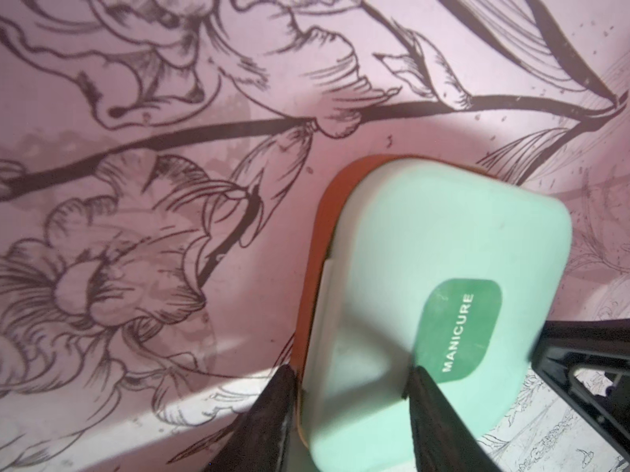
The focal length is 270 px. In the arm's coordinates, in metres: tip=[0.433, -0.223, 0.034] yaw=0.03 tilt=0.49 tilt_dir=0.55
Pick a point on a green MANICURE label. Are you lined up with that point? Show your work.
Green MANICURE label: pixel (461, 308)
Spot straight below the gripper: (352, 381)
Offset right in the picture ≈ 0.038 m
Offset up in the picture ≈ 0.024 m
Picture right, in the arm's axes = (cos(yaw), sin(yaw)) = (cos(0.03), sin(0.03)) = (1.000, 0.030)
Picture up, in the arm's axes = (-sin(yaw), cos(yaw)) = (-0.030, 1.000)
Move = offset right · picture right + offset up · picture up = 0.038 · (1.000, 0.030) + 0.024 · (-0.030, 1.000) = (0.037, 0.025) m
New position = tip + move = (0.433, -0.223) + (0.037, 0.025) = (0.470, -0.198) m
Length of the move = √(0.037² + 0.025²) = 0.045 m
Lined up (within 0.02 m)? 0.045 ≥ 0.02, so no
